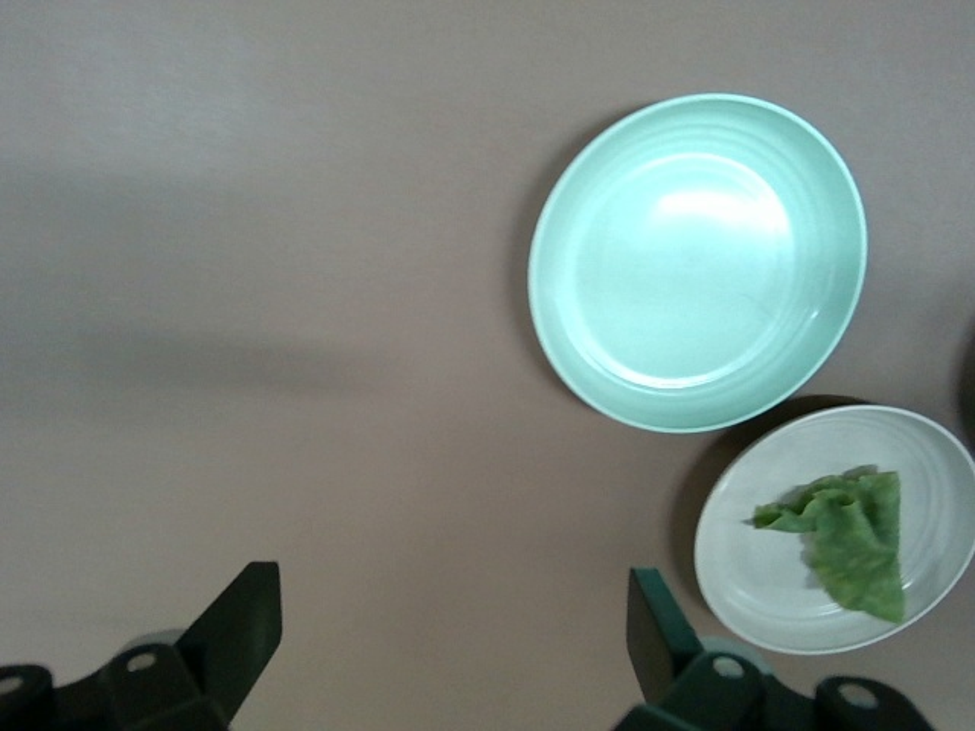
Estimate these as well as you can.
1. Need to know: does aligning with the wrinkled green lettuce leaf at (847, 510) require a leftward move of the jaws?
no
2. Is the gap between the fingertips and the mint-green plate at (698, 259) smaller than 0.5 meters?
yes
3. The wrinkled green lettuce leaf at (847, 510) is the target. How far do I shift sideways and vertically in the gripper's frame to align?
right: 24.9 centimeters / down: 5.1 centimeters
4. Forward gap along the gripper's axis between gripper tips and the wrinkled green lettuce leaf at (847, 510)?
around 22.7 centimeters
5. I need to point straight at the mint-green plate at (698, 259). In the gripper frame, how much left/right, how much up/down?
right: 13.7 centimeters / up: 11.4 centimeters
